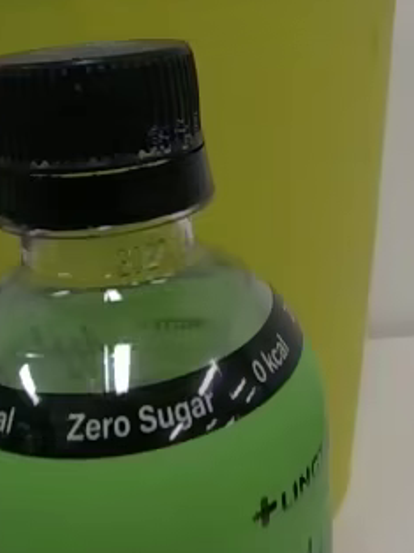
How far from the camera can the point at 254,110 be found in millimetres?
199

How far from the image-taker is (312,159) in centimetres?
21.9

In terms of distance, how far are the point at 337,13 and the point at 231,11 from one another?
0.038 meters

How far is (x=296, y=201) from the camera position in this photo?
8.75 inches

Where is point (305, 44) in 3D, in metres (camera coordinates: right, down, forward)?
(0.029, -0.068, 0.198)

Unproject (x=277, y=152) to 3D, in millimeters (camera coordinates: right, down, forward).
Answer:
(21, -38, 210)

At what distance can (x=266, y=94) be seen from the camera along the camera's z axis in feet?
0.651

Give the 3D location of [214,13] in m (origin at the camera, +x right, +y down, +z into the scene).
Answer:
(0.002, -0.071, 0.180)

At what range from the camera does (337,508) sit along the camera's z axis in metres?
0.306

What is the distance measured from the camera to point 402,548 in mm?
287

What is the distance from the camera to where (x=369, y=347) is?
16.74 inches

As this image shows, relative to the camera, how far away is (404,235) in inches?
16.63

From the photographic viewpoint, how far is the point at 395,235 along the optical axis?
1.385ft
